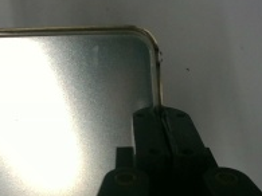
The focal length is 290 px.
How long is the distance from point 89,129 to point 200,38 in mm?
83

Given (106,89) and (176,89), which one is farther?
(176,89)

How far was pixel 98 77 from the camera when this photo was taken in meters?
0.114

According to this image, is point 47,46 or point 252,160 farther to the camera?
point 252,160

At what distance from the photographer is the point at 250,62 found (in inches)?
5.95

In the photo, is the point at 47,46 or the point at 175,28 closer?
the point at 47,46

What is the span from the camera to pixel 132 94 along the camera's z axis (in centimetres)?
11.5

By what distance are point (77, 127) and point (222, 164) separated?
3.32 inches

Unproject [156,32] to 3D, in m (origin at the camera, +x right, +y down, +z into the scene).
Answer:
(0.015, -0.037, 0.169)

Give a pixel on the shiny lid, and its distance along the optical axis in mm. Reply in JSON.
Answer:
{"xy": [16, 117], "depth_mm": 121}

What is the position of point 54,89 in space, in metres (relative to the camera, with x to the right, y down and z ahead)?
(-0.030, -0.003, 0.117)

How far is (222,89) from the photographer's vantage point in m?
0.156

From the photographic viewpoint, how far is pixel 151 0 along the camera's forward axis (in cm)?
17.1

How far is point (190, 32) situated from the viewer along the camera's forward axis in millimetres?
162

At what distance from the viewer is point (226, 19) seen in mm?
155

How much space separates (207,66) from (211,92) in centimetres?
1.4

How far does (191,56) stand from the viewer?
0.162 m
